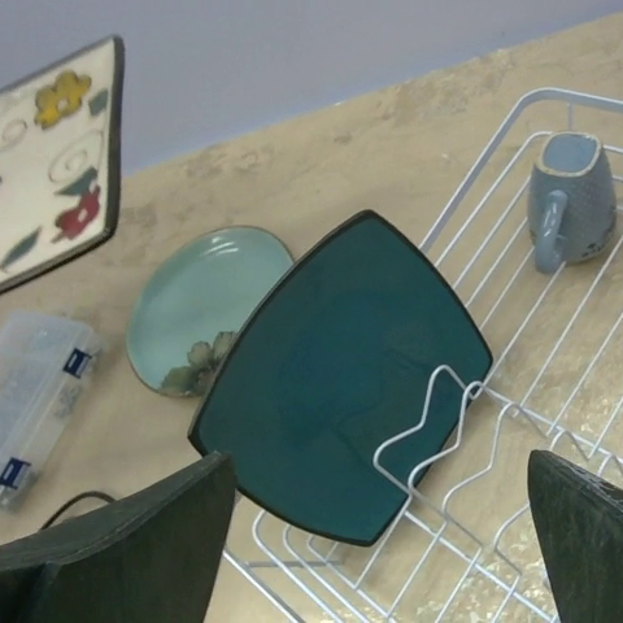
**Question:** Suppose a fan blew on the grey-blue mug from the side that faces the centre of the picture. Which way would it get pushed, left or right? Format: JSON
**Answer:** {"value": "right"}

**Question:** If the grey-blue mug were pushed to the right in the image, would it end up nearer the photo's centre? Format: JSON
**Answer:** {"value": "no"}

